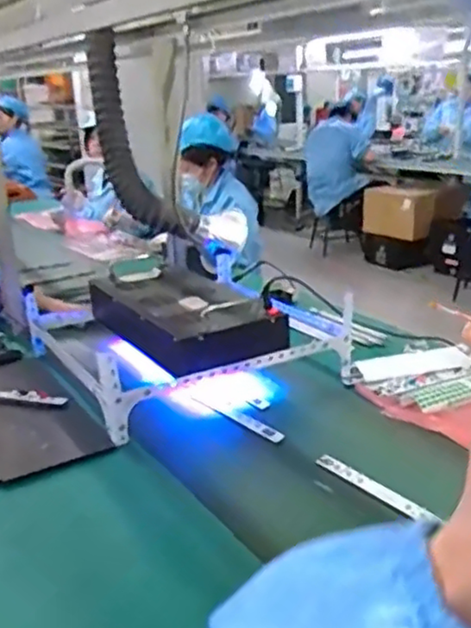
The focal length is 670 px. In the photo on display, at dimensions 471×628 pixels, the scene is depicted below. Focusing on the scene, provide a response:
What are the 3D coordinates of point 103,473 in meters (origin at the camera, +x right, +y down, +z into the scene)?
(-0.215, 0.260, 1.079)

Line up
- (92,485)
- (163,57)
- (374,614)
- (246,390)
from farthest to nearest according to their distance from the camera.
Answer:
(163,57), (246,390), (92,485), (374,614)

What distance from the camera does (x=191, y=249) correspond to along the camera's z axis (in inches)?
67.67

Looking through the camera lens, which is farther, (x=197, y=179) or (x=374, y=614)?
(x=197, y=179)

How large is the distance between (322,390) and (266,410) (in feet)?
0.386

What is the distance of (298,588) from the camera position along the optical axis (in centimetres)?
25.8

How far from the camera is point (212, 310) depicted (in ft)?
3.892

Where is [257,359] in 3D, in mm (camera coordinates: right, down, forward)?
(40, 83, 1212)

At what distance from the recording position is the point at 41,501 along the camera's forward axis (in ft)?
3.394

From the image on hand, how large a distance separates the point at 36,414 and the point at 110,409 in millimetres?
212

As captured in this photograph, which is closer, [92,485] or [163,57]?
[92,485]

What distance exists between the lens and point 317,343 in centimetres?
127.6

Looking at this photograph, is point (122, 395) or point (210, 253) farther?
point (210, 253)

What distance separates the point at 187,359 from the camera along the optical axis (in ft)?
3.850

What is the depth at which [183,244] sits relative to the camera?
1669 millimetres

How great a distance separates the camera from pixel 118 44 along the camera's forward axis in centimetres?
162.6

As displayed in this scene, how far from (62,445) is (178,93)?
0.852 metres

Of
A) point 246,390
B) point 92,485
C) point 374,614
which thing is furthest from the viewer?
point 246,390

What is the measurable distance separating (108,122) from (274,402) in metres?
0.905

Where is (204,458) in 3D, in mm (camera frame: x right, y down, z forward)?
(-57, 270, 1231)

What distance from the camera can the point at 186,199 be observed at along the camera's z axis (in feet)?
7.639

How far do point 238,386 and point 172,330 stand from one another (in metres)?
0.157

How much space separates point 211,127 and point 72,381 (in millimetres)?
1148
